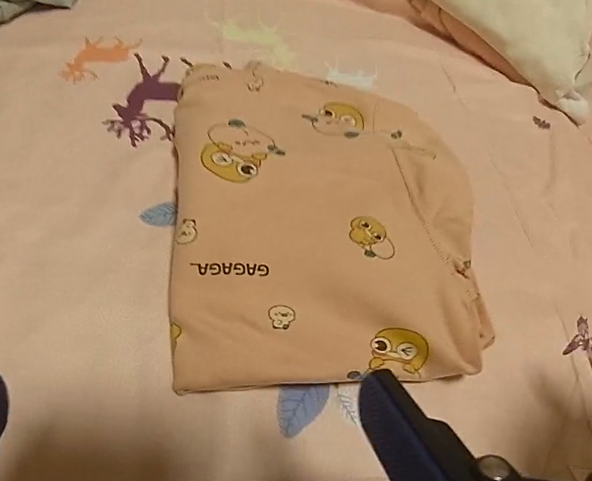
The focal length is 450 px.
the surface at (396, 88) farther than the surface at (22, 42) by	9 centimeters
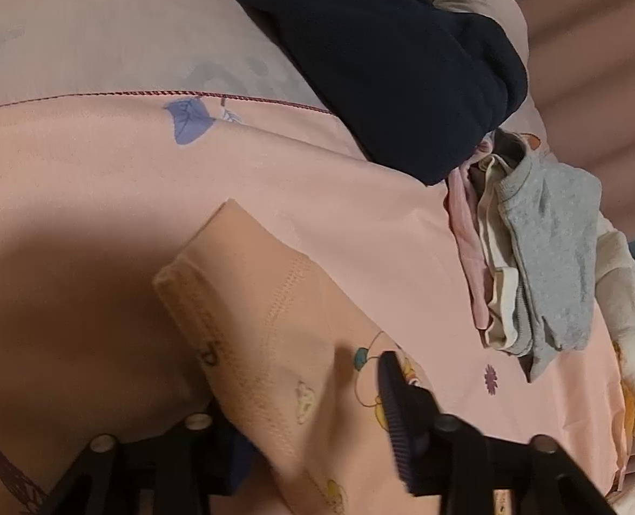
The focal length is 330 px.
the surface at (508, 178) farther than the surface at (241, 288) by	14 centimeters
